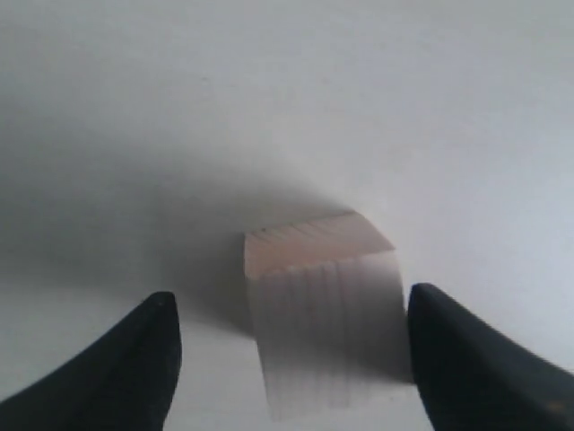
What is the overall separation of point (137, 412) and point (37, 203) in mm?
76

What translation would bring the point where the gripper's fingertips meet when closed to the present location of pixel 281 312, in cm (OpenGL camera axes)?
(-0.3, 0.6, 1.2)

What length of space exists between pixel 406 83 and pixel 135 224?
3.82 inches

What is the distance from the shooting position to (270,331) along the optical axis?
0.356 ft

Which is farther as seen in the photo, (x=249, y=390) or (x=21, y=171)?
(x=249, y=390)

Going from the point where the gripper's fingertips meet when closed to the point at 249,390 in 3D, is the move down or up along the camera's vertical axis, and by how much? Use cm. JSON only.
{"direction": "down", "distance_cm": 3.3}

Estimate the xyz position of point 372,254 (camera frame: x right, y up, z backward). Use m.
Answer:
(0.021, -0.014, -0.108)

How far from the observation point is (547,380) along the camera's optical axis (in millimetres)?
72

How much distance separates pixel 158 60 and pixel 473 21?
0.098m

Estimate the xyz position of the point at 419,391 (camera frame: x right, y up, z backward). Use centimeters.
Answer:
(3.4, -4.9, -11.3)

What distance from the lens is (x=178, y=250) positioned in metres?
0.143

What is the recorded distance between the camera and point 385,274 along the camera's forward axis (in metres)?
0.109

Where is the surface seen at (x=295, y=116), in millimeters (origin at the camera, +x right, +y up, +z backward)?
(3, 26, -139)

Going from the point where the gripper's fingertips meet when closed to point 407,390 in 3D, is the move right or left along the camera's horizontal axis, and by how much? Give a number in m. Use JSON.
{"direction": "right", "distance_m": 0.030}

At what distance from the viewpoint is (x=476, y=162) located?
0.148m

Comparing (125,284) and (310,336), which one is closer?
(310,336)

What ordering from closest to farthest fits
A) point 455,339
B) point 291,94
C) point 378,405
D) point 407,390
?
point 455,339
point 407,390
point 291,94
point 378,405

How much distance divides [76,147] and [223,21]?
5.8 cm

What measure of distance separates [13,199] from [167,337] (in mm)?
68

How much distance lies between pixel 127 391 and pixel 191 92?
0.276 ft

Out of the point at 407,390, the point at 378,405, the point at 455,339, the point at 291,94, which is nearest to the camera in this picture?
the point at 455,339

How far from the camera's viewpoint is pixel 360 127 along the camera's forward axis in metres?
0.142

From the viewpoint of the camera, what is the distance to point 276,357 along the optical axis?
0.361ft

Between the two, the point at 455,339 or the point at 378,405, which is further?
the point at 378,405

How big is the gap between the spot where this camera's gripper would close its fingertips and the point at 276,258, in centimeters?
1.9

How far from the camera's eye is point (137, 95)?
13.3 cm

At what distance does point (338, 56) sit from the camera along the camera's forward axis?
137mm
